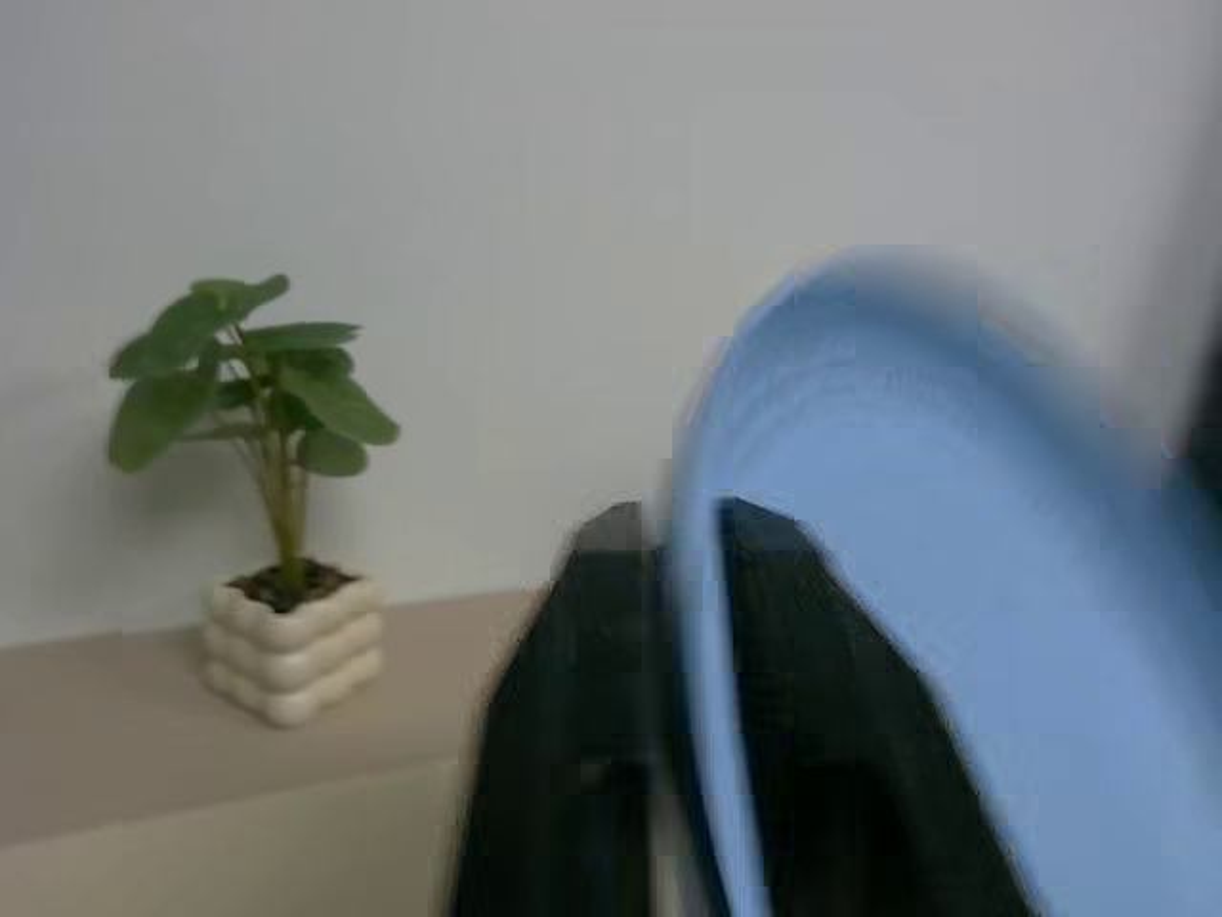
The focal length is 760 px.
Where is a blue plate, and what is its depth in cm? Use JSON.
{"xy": [1041, 581], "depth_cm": 16.8}
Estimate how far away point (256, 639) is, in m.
0.459
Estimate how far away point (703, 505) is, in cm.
8.6
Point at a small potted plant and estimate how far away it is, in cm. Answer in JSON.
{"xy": [270, 392], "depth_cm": 46.6}
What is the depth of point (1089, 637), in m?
0.170
